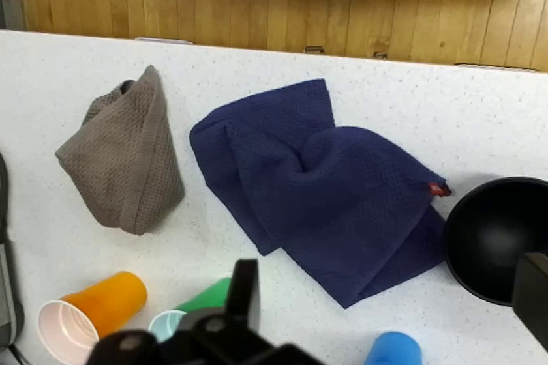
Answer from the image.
The brown towel is roughly 13 cm across.
